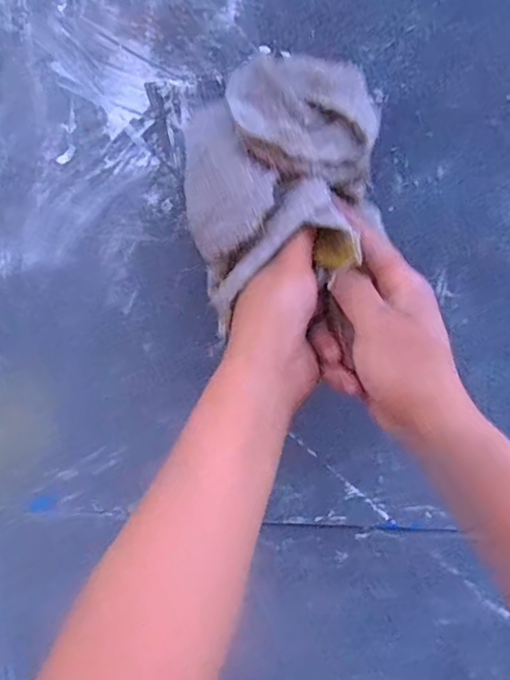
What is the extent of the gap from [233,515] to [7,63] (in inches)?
13.36

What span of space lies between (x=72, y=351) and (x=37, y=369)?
0.035 metres

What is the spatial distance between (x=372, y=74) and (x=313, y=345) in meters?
0.206

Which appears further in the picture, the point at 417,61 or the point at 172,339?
the point at 172,339

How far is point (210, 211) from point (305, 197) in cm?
5.9

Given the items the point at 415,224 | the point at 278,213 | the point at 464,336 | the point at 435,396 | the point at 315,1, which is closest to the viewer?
the point at 435,396

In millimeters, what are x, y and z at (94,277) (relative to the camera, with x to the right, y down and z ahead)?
(-131, -52, 435)

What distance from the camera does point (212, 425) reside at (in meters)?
0.286

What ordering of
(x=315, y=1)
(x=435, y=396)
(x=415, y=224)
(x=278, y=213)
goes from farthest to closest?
(x=415, y=224) → (x=315, y=1) → (x=278, y=213) → (x=435, y=396)

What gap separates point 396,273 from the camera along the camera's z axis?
31.1cm

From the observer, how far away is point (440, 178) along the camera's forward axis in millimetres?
420

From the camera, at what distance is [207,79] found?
379 millimetres

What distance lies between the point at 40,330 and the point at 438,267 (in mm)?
342

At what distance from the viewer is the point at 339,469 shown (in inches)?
20.28

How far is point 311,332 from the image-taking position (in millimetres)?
342

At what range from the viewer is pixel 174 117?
15.41 inches

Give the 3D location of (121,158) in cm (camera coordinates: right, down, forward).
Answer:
(-10.1, -13.8, 40.2)

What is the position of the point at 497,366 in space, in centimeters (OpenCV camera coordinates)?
(22.8, 2.5, 50.0)

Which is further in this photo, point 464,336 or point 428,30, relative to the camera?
point 464,336

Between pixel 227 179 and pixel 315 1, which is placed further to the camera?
pixel 315 1

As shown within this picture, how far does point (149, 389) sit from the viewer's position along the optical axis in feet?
1.562

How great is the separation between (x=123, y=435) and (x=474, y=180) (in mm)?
373

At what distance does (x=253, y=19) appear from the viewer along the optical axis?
1.193ft
